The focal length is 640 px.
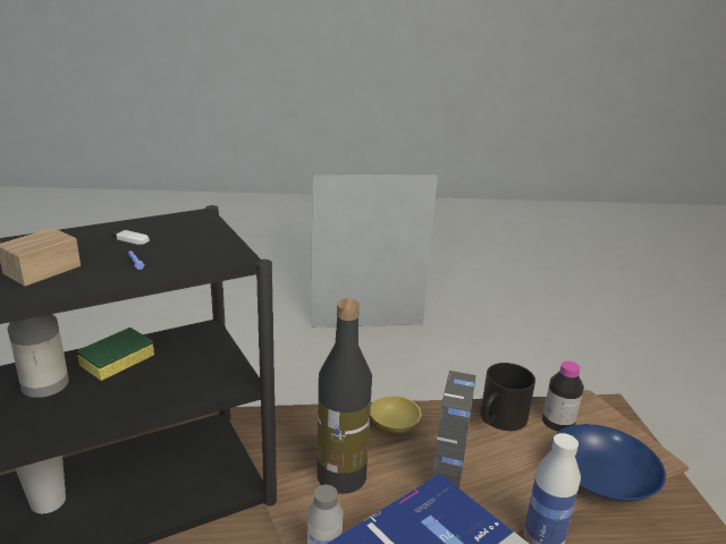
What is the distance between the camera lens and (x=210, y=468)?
96.4 cm

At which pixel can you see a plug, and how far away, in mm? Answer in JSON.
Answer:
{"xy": [131, 237], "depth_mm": 795}

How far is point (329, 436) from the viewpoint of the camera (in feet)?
2.995

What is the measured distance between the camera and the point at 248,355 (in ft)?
8.578

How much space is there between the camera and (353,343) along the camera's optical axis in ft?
2.849

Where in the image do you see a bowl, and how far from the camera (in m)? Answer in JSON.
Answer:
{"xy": [615, 464], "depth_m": 1.039}

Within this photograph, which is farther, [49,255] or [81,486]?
[81,486]

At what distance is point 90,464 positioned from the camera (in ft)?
3.143

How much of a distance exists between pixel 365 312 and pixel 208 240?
2041 millimetres

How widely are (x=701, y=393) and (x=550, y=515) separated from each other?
1.989 metres

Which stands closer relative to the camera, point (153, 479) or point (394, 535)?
point (394, 535)

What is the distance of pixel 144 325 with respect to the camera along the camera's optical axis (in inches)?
109.51

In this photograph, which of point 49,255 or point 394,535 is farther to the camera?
point 394,535

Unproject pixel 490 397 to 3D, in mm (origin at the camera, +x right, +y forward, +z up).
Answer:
(209, 1066, -206)

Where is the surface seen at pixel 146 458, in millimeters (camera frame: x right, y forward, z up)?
(-334, 976, -288)

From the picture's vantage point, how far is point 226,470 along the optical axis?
0.962m

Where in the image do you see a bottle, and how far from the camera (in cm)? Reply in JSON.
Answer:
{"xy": [39, 356], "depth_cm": 78.1}

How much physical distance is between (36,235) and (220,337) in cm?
31.9

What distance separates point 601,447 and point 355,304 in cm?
50.6

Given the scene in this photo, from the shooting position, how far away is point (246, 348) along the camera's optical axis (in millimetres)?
2659
